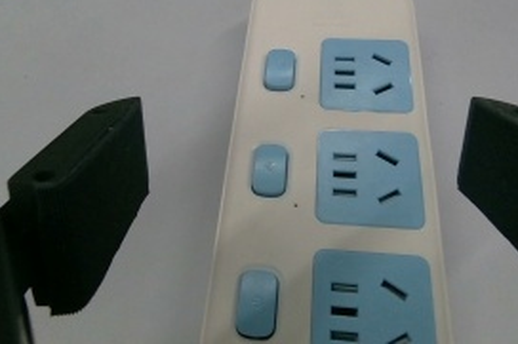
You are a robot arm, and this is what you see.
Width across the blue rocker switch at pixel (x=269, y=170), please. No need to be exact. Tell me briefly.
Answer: 1cm
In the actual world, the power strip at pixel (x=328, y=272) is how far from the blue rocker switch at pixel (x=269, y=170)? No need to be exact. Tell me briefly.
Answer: 4cm
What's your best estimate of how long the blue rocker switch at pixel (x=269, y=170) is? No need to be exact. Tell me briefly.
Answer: Roughly 2cm.
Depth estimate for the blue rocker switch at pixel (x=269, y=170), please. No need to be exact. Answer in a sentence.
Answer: It's roughly 14cm from the lens.
